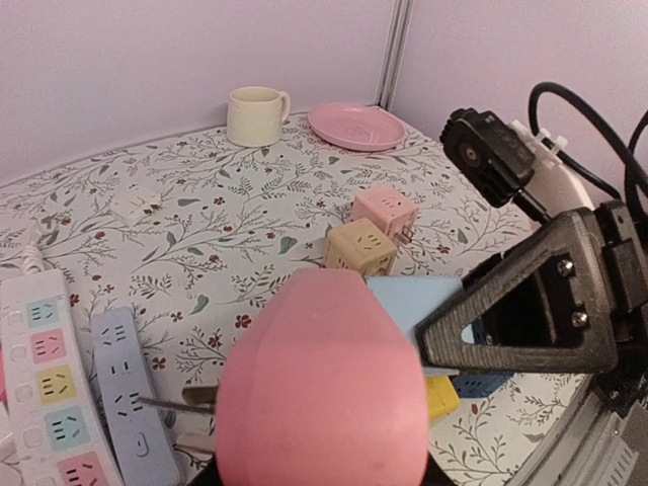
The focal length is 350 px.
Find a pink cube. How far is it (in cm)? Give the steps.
Pixel: (383, 205)
Edge pixels: (357, 195), (412, 225)
Apparent size = sqrt((412 - 357)^2 + (225 - 195)^2) = 63 px
Physical size: about 7.9 cm
Depth = focal length * physical size / apparent size = 350 * 7.9 / 63 = 43.9 cm
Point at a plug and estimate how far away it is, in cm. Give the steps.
Pixel: (358, 247)
Edge pixels: (327, 239), (395, 254)
Apparent size = sqrt((395 - 327)^2 + (254 - 239)^2) = 70 px
Physical size: about 7.3 cm
Depth = focal length * physical size / apparent size = 350 * 7.3 / 70 = 36.5 cm
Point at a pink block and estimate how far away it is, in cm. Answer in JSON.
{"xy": [322, 402], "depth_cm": 4.4}
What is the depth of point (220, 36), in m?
0.552
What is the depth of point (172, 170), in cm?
50.7
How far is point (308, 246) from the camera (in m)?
0.421
